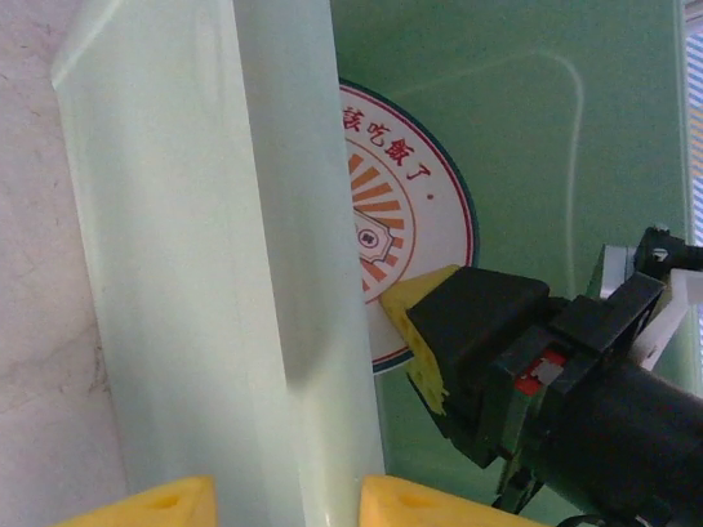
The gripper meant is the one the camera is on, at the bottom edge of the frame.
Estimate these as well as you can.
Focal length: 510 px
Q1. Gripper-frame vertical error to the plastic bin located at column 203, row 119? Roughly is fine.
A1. About 2 inches up.

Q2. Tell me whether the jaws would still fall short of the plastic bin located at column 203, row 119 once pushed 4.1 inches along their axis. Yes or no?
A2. no

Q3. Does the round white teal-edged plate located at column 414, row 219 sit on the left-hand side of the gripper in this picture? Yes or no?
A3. no

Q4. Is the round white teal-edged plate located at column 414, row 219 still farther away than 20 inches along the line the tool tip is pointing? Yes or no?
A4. no

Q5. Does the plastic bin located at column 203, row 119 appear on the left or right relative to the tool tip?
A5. Left.

